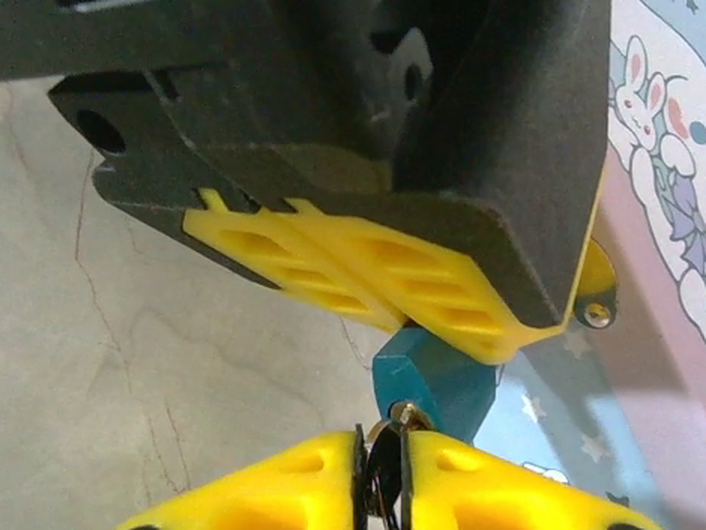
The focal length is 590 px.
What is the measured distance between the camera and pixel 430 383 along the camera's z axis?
94 mm

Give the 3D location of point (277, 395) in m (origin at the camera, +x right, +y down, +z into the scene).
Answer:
(-0.018, 0.031, 0.141)

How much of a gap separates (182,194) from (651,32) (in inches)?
4.49

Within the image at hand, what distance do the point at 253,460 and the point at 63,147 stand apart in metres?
0.081

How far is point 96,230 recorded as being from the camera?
0.129m

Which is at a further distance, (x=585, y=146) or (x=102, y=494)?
(x=102, y=494)

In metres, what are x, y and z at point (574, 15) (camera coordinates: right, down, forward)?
(0.024, -0.028, 0.063)

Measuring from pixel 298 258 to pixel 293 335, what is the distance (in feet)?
0.230

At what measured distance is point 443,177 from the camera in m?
0.048

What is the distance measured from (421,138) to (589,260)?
2.65 inches

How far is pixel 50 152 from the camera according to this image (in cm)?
12.8

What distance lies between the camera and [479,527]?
0.073 meters

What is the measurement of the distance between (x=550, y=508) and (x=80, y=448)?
91mm

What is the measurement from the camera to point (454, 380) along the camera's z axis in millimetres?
99

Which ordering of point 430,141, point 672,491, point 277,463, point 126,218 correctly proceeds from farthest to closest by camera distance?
point 126,218
point 672,491
point 277,463
point 430,141

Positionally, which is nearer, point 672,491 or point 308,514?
point 308,514

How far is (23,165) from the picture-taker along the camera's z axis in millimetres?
125

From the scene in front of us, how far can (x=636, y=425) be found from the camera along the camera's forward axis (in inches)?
4.42

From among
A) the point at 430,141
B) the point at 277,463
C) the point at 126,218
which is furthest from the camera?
the point at 126,218

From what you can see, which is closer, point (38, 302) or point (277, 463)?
point (277, 463)

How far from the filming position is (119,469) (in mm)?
120

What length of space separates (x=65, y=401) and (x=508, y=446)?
0.328ft

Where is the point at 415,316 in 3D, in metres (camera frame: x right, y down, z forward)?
(0.010, 0.008, 0.090)
